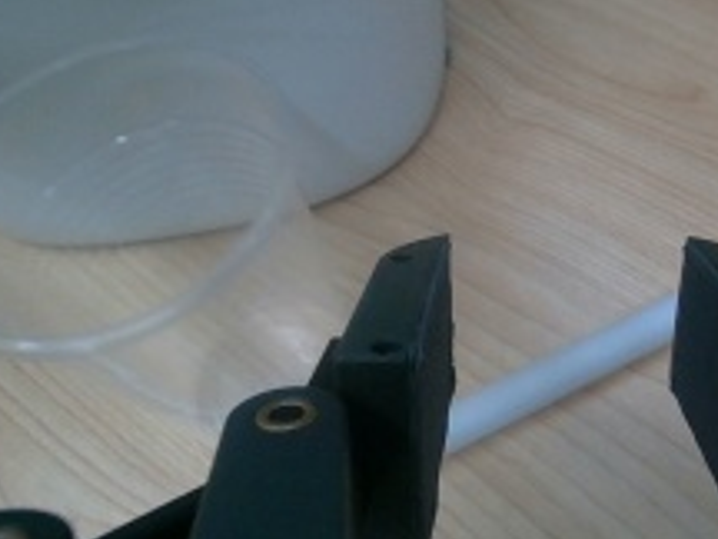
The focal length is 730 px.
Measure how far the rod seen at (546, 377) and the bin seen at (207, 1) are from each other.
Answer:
4.9 in
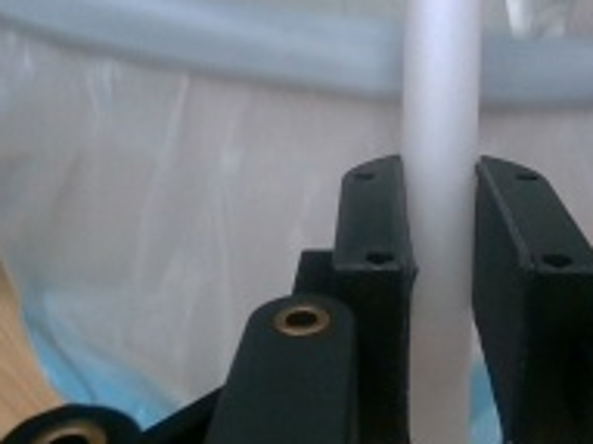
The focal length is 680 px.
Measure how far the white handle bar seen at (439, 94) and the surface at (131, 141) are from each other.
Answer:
2.7 in
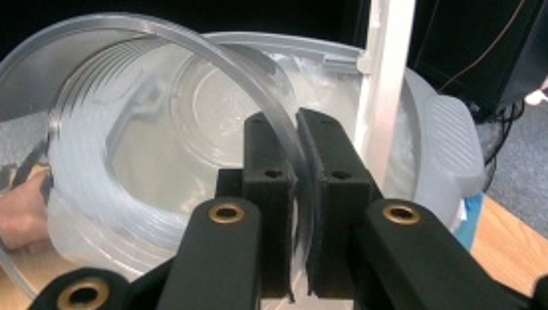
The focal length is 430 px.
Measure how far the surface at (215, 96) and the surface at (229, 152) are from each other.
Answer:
0.9 in
